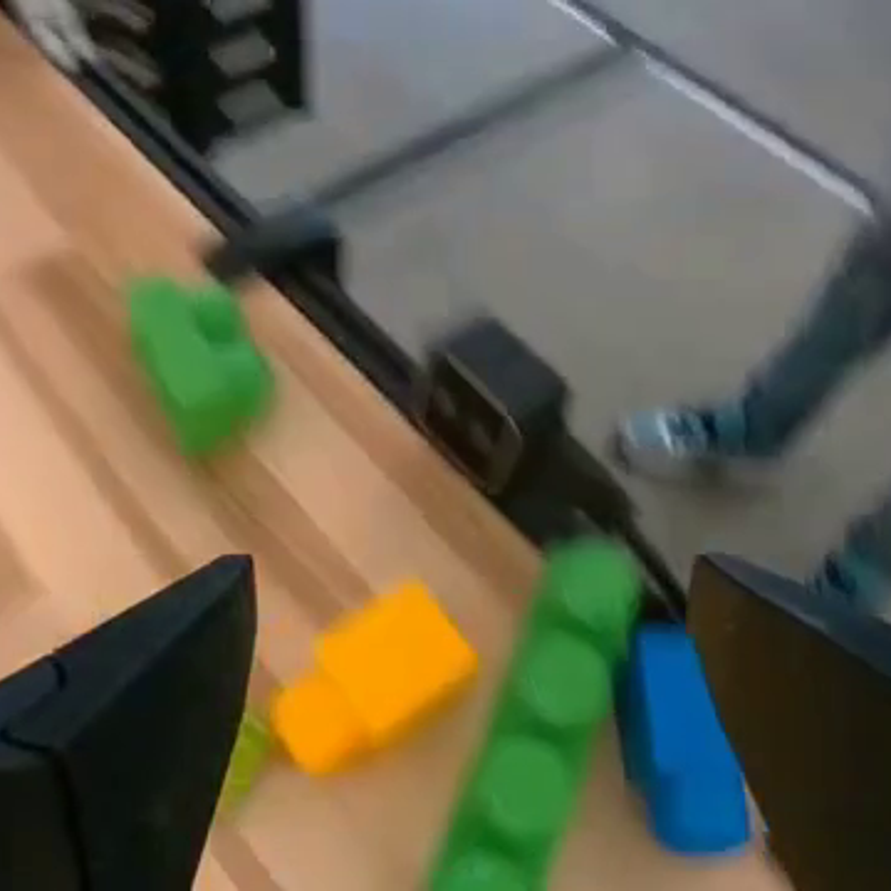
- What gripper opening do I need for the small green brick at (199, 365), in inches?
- It's about 1.6 inches across.
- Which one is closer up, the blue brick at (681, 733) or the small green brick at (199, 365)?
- The blue brick is nearer.
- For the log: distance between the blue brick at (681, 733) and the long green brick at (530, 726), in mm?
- Estimated: 42 millimetres.
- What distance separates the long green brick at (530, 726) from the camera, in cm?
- I'd say 22.2 centimetres.
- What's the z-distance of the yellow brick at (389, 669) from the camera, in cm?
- It's about 22.7 centimetres away.
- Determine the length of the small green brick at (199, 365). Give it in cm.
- I'd guess 6.6 centimetres.
